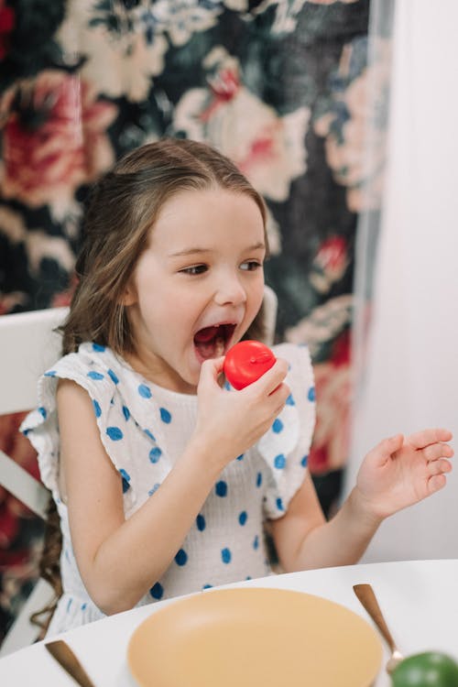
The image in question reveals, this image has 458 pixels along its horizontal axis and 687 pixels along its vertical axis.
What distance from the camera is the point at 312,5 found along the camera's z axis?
1.72m

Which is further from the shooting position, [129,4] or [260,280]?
[129,4]

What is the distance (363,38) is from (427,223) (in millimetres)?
412

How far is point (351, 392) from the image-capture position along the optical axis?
1.91 metres

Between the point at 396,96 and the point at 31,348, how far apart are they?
1035 millimetres

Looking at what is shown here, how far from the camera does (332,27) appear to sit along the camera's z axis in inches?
68.3

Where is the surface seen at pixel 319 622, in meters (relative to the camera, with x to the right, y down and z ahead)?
(0.06, 0.20, 0.59)

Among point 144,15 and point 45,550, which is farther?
point 144,15

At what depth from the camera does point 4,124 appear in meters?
1.44

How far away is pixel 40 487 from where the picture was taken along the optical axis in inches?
40.5

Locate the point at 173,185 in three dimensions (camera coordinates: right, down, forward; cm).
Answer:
(-6, -18, 95)

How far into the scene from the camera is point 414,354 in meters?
1.77

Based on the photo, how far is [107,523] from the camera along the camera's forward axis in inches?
34.0

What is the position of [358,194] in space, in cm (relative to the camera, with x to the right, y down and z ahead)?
(28, -32, 181)

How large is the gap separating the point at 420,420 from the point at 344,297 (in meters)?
0.32

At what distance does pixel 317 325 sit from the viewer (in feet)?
6.13

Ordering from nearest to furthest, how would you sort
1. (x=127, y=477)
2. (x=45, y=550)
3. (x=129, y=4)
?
(x=127, y=477) < (x=45, y=550) < (x=129, y=4)

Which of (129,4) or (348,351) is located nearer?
(129,4)

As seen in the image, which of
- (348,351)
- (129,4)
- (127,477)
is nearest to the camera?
(127,477)

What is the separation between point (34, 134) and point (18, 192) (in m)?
0.11

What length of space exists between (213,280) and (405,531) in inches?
44.4

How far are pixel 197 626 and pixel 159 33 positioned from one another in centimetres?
126

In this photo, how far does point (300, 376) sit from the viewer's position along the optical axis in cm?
114
